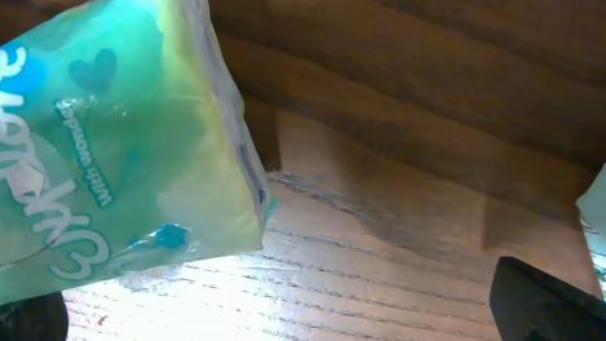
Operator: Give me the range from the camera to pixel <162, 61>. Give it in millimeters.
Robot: About 62 mm.
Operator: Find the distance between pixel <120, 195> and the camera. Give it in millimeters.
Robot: That's 67 mm.
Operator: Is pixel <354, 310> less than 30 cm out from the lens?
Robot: yes
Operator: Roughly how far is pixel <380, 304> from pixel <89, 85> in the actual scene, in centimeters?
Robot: That's roughly 9 cm.
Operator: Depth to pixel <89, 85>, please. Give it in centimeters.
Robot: 6 cm or so.
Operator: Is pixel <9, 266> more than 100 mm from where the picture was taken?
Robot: no
